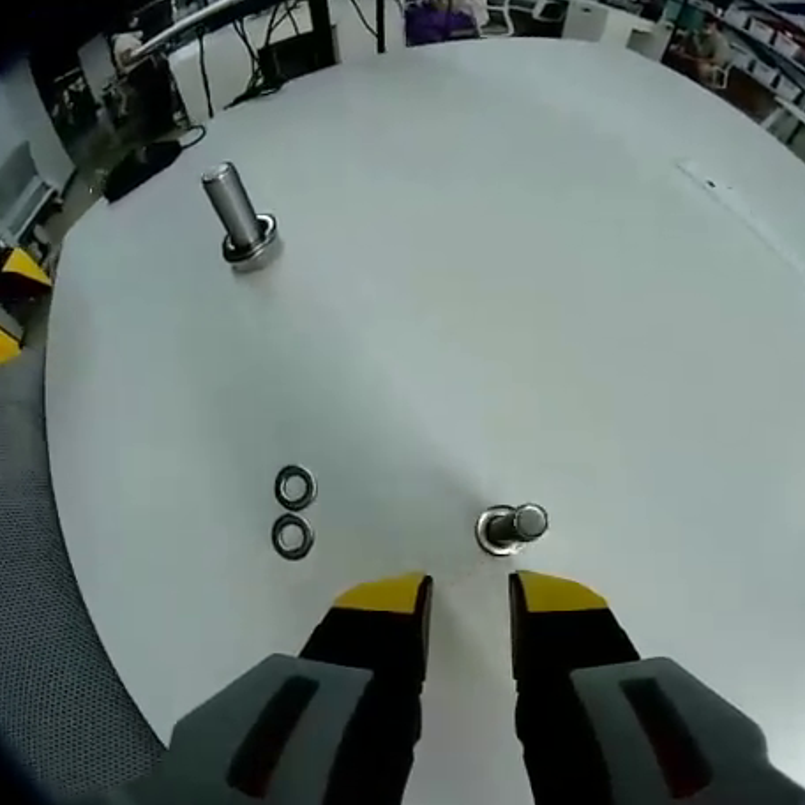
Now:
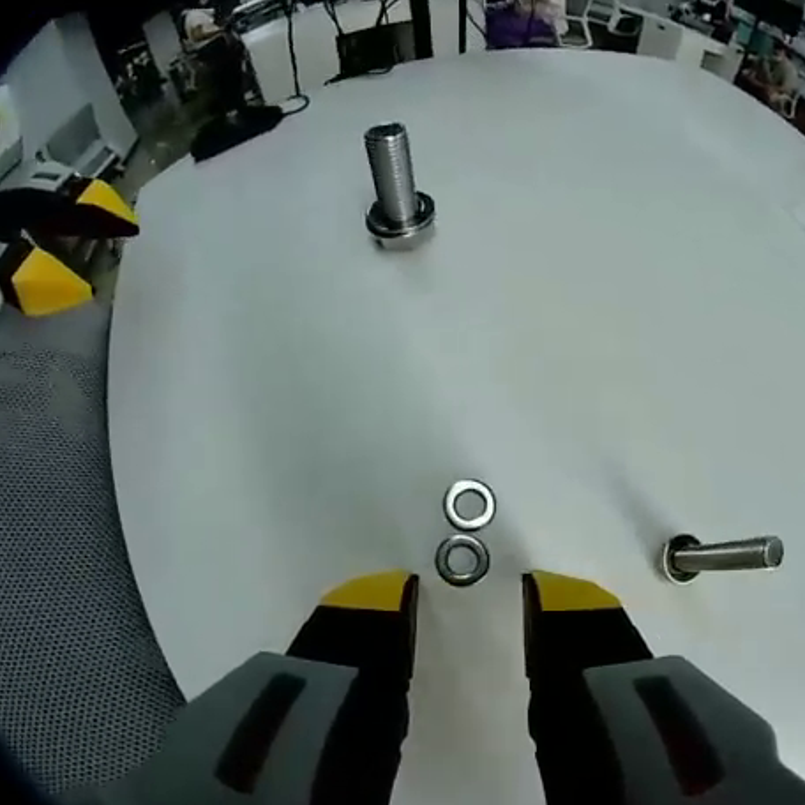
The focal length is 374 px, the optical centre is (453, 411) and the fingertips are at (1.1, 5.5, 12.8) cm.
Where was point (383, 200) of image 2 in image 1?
[229, 228]
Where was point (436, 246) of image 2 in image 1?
[285, 260]
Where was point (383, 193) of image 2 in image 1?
[228, 222]
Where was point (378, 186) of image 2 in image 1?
[223, 217]
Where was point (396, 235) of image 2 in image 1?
[246, 257]
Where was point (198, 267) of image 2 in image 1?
[106, 307]
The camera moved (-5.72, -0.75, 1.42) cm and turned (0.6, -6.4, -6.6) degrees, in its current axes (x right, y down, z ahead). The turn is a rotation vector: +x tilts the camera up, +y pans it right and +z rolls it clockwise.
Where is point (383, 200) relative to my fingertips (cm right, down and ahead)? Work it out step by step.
Same point in image 1: (229, 228)
Lens distortion: too large to triangulate
Depth by eye ≈ 16.0 cm
Right of the camera ≈ -3.4 cm
Down from the camera ≈ -10.4 cm
Offset = (right, down, depth) − fingertips = (-3.4, -10.4, 16.0) − (1.1, 5.5, 12.8) = (-4.5, -15.9, 3.2) cm
If I closed now, would that point be between the fingertips? no
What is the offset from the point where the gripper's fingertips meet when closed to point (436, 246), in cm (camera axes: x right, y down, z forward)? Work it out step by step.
Same point in image 1: (285, 260)
Lens distortion: too large to triangulate
Depth by eye ≈ 18.5 cm
Right of the camera ≈ -0.9 cm
Down from the camera ≈ -8.8 cm
Offset = (right, down, depth) − fingertips = (-0.9, -8.8, 18.5) − (1.1, 5.5, 12.8) = (-2.0, -14.3, 5.7) cm
If I closed now, would that point be between the fingertips? no
